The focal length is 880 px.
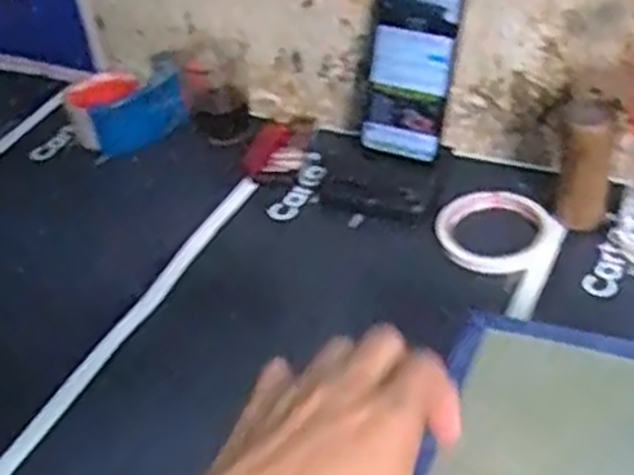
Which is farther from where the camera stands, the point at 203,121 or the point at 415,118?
the point at 203,121

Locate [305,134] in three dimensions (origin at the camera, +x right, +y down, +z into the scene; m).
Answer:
(-0.012, -0.110, 0.939)

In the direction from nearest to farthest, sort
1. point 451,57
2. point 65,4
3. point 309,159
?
point 451,57, point 309,159, point 65,4

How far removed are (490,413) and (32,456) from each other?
350 millimetres

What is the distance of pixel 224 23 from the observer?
39.04 inches

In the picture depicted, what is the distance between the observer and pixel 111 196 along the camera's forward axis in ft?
2.964

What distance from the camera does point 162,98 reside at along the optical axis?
38.26 inches

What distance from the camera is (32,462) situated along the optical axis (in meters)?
0.643

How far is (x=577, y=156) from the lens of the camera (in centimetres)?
75.0

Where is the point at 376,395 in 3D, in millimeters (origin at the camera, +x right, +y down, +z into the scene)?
(23, 62, 346)

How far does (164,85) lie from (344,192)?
0.871 feet

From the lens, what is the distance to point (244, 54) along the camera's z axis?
0.990m

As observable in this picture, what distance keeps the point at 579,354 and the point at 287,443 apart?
23.6 cm

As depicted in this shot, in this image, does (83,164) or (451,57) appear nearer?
(451,57)

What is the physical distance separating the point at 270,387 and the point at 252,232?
0.460m

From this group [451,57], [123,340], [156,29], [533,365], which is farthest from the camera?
[156,29]

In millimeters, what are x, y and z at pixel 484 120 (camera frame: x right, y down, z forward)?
(170, -119, 882)

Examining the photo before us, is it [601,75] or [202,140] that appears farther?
[202,140]

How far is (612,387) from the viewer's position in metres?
0.477

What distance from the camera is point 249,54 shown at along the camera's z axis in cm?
98.1

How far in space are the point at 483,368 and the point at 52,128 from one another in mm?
683

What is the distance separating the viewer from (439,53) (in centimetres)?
81.0

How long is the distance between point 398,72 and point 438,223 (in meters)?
0.156
